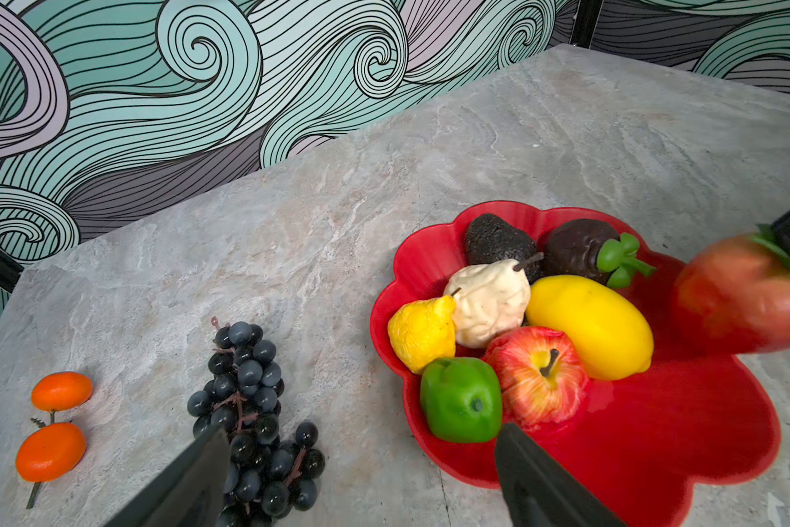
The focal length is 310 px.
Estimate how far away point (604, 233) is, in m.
0.249
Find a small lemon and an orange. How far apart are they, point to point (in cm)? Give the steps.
Small lemon: at (421, 324), depth: about 23.1 cm
Orange: at (51, 451), depth: about 26.5 cm
Gap in the image plane: about 32.9 cm
Depth gap = 26.5 - 23.1 = 3.4 cm
Distance = sqrt(gap in the image plane^2 + depth gap^2) = sqrt(32.9^2 + 3.4^2) = 33.1 cm
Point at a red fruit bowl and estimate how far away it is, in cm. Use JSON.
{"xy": [679, 426], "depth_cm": 19.7}
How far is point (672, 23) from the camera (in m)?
0.551
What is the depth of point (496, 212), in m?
0.321
